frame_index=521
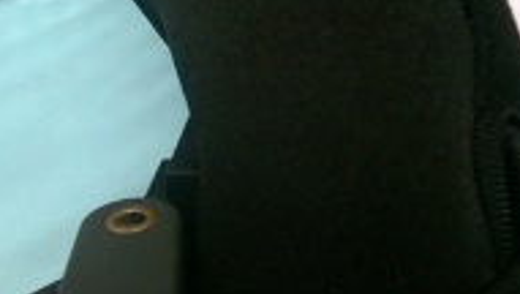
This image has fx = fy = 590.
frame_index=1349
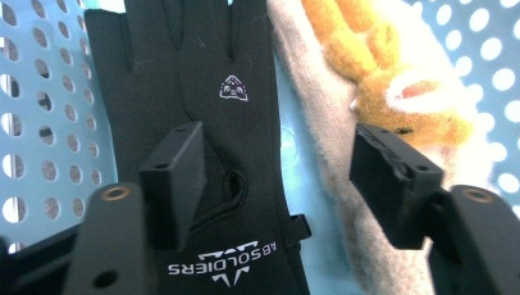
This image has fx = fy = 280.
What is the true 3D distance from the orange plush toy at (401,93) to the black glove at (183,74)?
I'd say 9.6 cm.

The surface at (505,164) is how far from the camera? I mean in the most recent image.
12.8 cm.

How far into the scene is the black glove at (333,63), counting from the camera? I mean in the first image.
The depth is 7.6 cm.

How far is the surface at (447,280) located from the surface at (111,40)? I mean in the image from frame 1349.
The distance is about 16.6 cm.

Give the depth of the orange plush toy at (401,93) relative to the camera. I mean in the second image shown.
I'd say 11.0 cm.

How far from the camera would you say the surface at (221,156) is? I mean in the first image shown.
Approximately 7.9 cm.

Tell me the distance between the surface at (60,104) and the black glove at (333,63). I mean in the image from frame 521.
Close to 20.9 cm.

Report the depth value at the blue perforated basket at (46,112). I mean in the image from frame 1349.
11.9 cm, roughly.

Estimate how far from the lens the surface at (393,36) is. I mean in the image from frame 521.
The depth is 7.6 cm.

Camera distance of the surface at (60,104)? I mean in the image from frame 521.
It's 26.2 cm away.

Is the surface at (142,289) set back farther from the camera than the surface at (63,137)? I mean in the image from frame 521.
no

